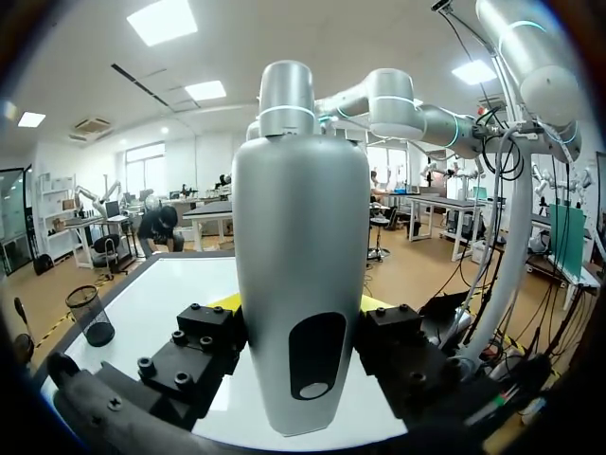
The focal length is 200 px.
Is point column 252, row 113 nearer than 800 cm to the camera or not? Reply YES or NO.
YES.
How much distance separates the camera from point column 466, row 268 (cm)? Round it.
183 cm.
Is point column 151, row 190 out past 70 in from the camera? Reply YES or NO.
YES.
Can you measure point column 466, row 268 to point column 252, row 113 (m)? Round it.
4.70 m.
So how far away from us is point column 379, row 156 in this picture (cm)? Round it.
507 cm.
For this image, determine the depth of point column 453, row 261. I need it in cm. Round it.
209 cm.
